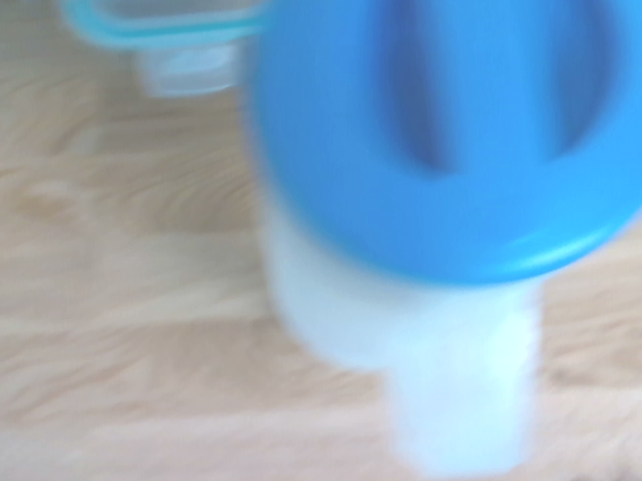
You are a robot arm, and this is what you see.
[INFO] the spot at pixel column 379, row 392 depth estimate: 0.43 m
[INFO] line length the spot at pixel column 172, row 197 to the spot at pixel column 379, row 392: 0.16 m
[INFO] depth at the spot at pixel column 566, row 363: 0.44 m
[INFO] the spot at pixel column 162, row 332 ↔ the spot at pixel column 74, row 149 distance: 0.12 m
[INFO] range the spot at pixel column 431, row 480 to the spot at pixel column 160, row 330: 0.16 m
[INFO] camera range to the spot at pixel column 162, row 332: 0.43 m
